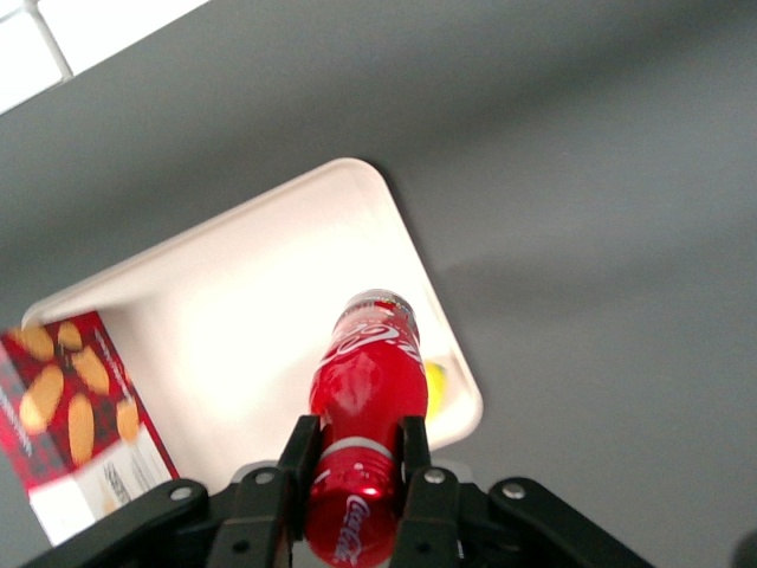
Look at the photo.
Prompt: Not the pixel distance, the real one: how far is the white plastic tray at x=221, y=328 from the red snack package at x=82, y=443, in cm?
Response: Around 13.1 centimetres.

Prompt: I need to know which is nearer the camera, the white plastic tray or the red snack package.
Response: I'd say the red snack package.

